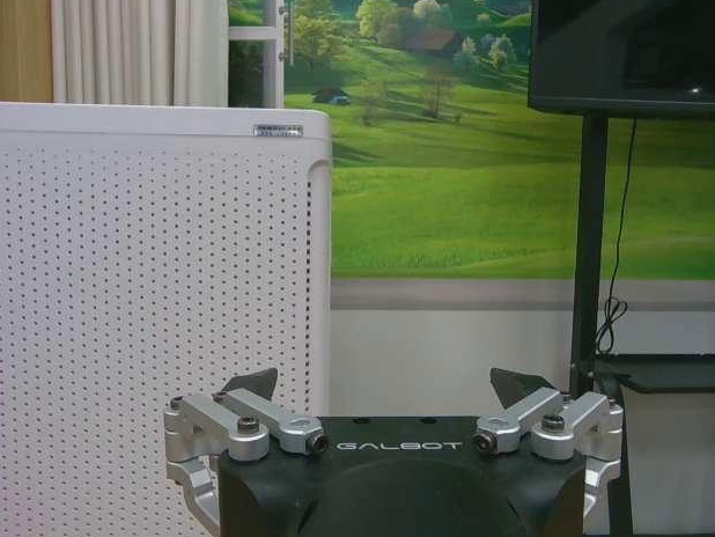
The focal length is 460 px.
Q1. Report the depth value at the spot at pixel (601,384). (Unit: mm) Leave out the unit.
A1. 987

Q2. Quick one: the spot at pixel (103,311) or the spot at pixel (395,409), which is farther out from the camera?
A2. spot at pixel (395,409)

Q3. Depth to the spot at pixel (404,29), please. (Unit: mm) Leave out the unit.
A3. 1162

Q4. does the spot at pixel (507,215) sit further than 560 millimeters away from the lens
Answer yes or no.
A4. yes

Q5. Taking depth into account, what's the distance between the spot at pixel (395,409) and the spot at pixel (103,311)? (Unit: mm) Leave out the unit.
A5. 799

Q6. What distance is there between the spot at pixel (404,29) and the spot at pixel (601,384)? (Unit: mm) Leave out the unit.
A6. 976

Q7. Estimate the distance that separates the spot at pixel (709,449) and the spot at pixel (507,215). (Unit: mm) Leave out the unit.
A7. 871

